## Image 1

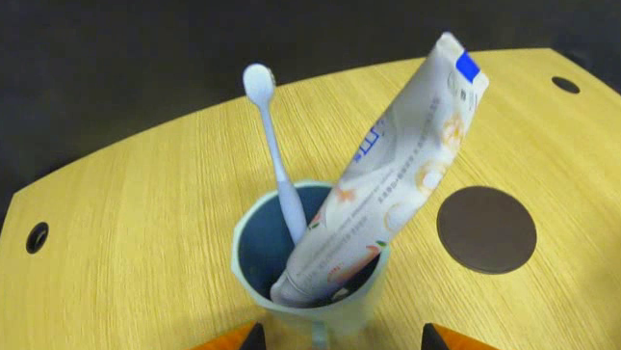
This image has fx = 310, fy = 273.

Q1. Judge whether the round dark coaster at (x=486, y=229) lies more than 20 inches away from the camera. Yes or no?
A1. No.

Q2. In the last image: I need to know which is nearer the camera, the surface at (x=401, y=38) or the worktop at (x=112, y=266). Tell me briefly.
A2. It looks like the worktop at (x=112, y=266) is nearer.

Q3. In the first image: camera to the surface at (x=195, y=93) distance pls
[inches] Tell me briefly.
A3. Roughly 16.8 inches.

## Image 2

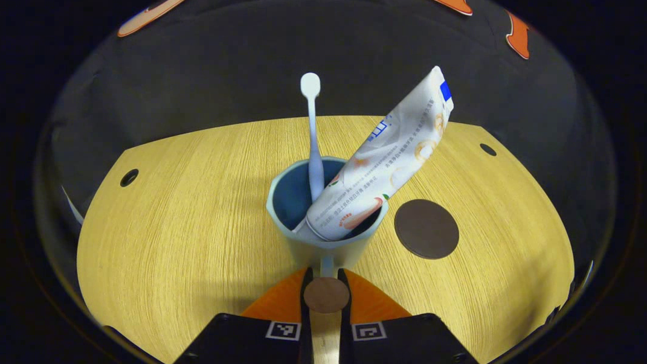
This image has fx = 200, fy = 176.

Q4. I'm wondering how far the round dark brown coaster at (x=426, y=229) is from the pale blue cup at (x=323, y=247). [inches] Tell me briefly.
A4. About 7.3 inches apart.

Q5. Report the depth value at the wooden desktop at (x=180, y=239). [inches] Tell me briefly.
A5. Depth: 8.5 inches.

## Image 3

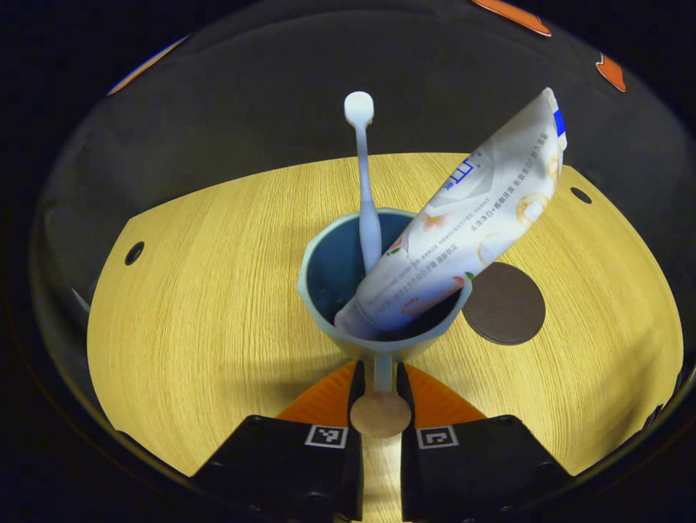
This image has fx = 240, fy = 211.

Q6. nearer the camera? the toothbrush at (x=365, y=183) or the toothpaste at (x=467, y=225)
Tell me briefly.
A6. The toothpaste is nearer.

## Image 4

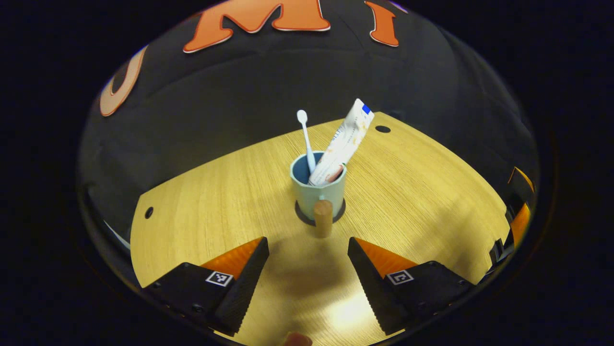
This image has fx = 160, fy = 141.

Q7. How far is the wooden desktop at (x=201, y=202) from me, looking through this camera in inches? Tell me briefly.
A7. I'd estimate 13.1 inches.

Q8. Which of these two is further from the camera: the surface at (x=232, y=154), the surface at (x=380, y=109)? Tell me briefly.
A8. It would be the surface at (x=380, y=109).

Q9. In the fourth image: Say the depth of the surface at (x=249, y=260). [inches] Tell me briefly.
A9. 3.8 inches from the camera.

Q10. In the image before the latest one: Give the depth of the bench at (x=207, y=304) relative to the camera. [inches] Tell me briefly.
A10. About 9.8 inches from the camera.

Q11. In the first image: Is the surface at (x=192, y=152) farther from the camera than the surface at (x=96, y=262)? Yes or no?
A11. Yes.

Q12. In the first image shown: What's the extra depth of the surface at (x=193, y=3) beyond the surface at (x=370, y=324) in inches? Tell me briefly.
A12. 4.0 inches, approximately.

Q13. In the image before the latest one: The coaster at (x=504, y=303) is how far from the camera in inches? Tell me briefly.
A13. I'd say 7.8 inches.

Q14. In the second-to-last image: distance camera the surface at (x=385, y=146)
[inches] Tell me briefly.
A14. Approximately 14.9 inches.

